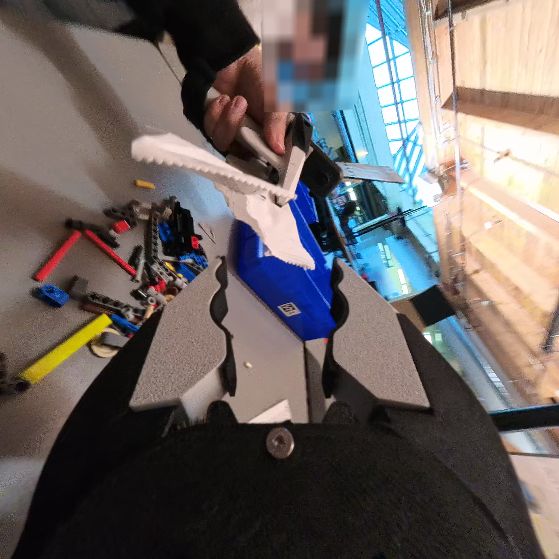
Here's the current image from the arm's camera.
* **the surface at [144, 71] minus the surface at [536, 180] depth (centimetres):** -296.0
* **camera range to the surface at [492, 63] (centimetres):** 320.4
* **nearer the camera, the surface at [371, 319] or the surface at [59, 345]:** surface at [371, 319]
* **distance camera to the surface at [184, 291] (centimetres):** 10.0
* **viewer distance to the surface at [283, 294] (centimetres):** 41.3
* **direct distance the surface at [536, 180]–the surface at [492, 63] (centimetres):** 170.9
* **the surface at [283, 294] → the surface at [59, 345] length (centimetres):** 30.5
